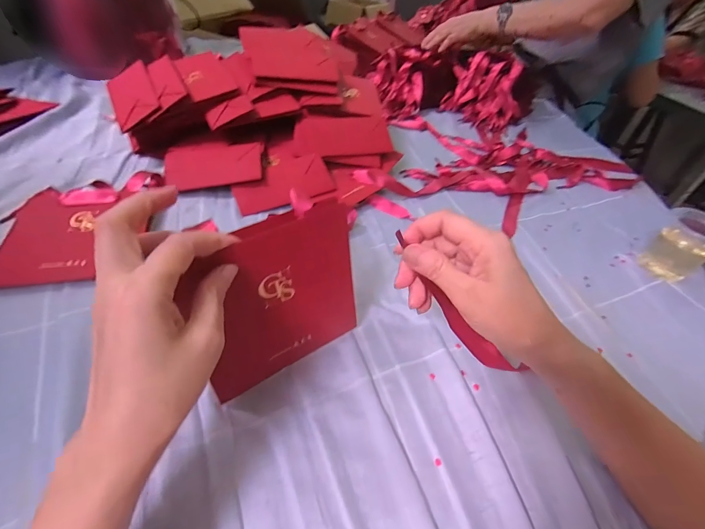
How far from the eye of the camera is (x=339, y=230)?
27.1cm

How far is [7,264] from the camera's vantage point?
34.9 centimetres

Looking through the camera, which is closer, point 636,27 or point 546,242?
point 546,242

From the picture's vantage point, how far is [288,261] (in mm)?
253

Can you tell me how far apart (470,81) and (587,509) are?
802 mm

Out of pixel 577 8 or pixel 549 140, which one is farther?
pixel 549 140

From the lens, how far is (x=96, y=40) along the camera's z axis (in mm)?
704

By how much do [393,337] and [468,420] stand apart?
99mm

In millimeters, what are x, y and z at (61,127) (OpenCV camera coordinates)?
(-507, -238, 579)

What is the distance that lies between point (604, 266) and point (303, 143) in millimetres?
462

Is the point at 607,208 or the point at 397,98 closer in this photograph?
the point at 607,208

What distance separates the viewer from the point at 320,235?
26.4 centimetres

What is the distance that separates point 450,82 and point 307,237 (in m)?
0.762

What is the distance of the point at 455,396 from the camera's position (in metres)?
0.301

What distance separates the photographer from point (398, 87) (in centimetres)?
76.0

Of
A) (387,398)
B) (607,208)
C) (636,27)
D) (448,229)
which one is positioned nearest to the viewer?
(448,229)

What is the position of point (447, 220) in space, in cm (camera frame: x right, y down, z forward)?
(6.7, -3.1, 23.4)

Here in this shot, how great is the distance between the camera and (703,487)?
205 millimetres

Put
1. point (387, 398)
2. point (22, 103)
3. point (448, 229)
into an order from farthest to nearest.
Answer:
1. point (22, 103)
2. point (387, 398)
3. point (448, 229)

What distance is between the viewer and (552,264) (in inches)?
17.36

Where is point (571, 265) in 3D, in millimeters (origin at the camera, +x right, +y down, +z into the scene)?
(291, 1, 443)

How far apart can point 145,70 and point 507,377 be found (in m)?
0.664

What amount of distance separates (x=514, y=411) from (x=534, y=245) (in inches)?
10.15
